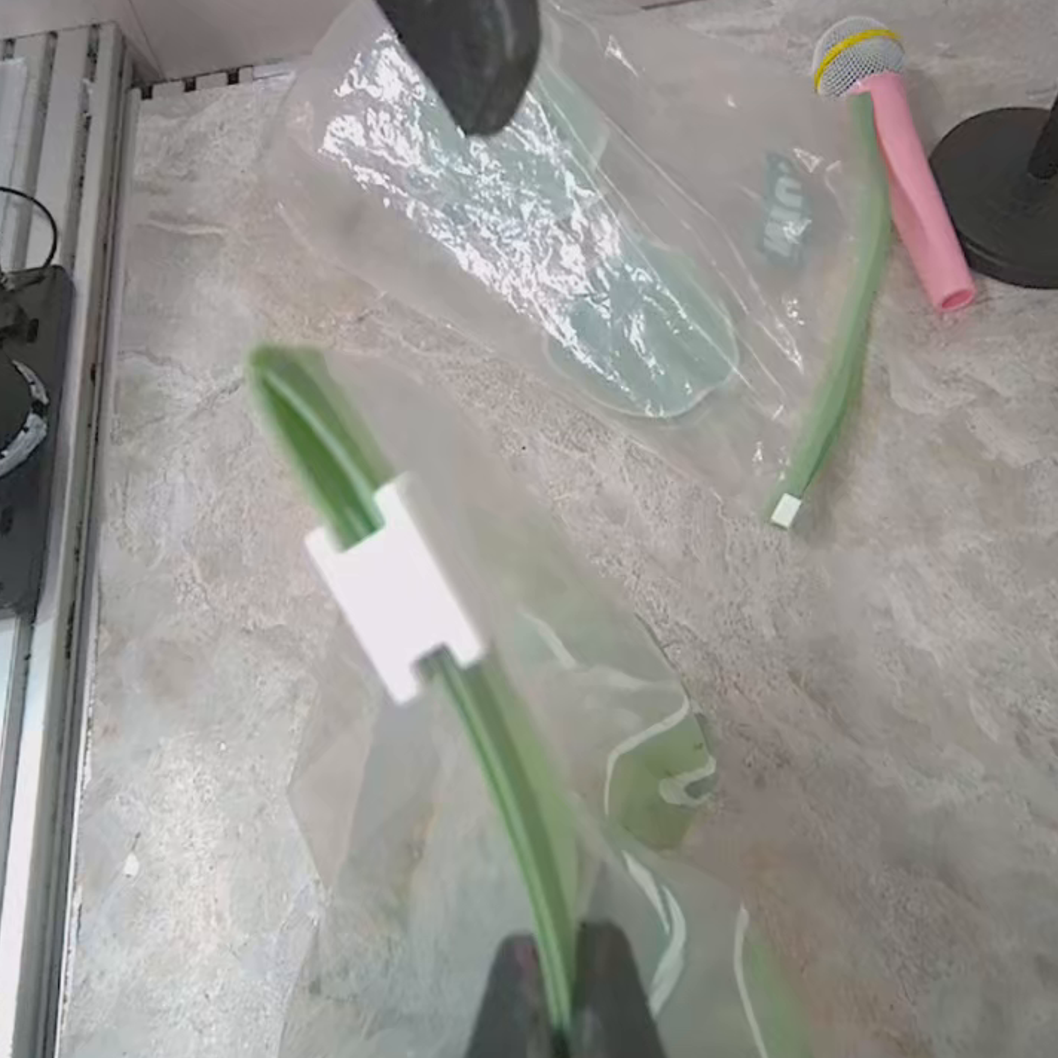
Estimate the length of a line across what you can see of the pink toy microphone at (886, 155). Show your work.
True size: about 16.7 cm
Endpoints: (844, 21), (934, 306)
Size in pixels = sqrt((934 - 844)^2 + (306 - 21)^2) = 299 px
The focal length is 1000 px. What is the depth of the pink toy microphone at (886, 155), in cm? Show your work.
Distance from the camera = focal length * true size / size in pixels = 1000 * 16.7 / 299 = 55.9 cm
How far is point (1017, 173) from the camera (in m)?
0.56
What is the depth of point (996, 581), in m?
0.45
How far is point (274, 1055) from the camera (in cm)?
38.5
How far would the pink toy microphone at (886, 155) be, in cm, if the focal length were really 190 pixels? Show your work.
Distance from the camera = focal length * true size / size in pixels = 190 * 16.7 / 299 = 10.6 cm
